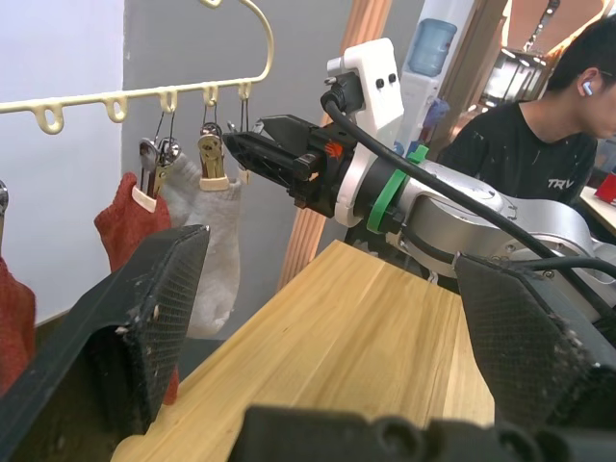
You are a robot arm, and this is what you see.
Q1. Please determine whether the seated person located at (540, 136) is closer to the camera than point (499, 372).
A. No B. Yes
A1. A

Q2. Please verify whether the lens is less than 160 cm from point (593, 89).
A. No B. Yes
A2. B

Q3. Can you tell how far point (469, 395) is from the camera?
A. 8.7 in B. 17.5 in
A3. B

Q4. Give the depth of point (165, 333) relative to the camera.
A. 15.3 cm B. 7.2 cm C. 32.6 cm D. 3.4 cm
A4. B

